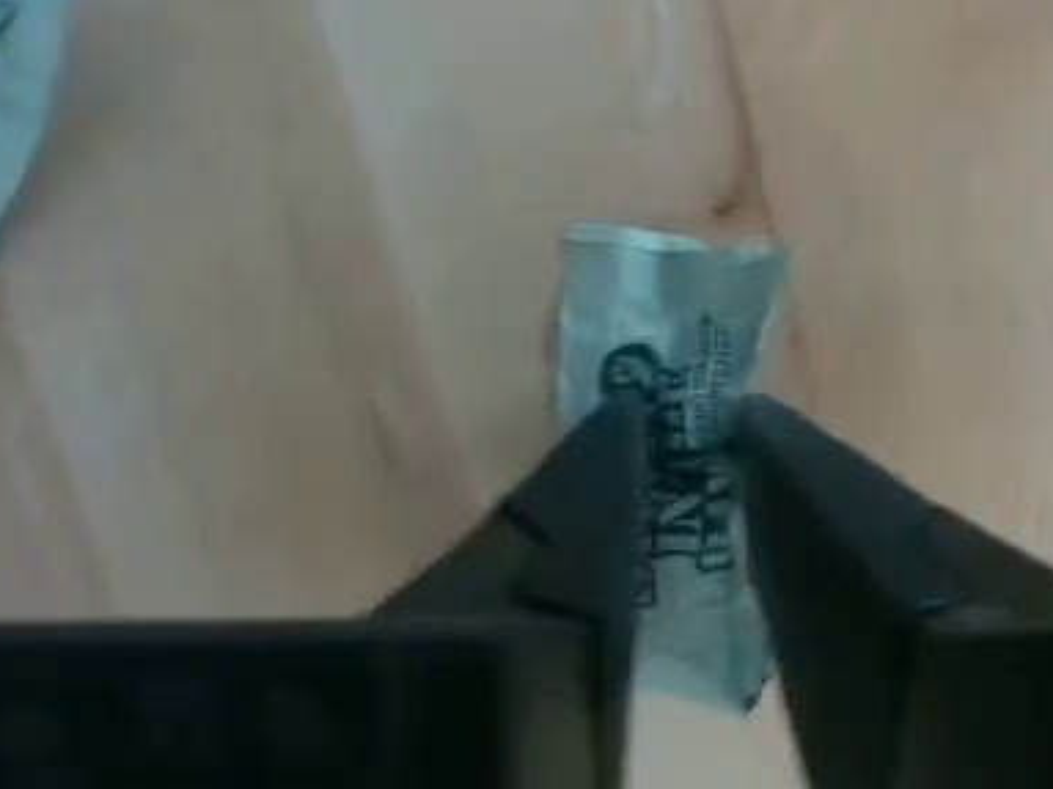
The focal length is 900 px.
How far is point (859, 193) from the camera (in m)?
0.107
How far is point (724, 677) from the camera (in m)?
0.102
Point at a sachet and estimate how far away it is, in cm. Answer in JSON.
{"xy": [672, 432], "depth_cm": 10.0}
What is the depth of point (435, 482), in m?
0.105
